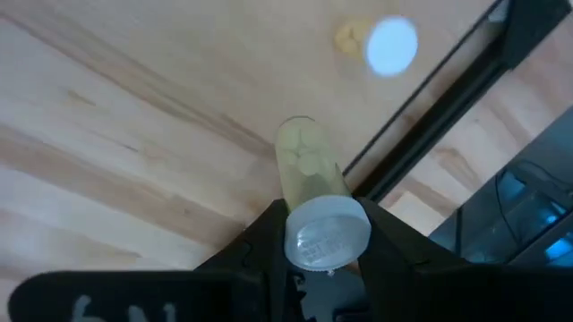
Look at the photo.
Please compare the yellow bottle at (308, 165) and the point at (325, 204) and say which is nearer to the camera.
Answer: The point at (325, 204).
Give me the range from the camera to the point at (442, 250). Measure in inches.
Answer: 2.6 inches.
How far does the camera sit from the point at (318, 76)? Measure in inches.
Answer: 8.0 inches.
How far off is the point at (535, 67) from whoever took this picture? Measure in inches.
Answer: 11.2 inches.
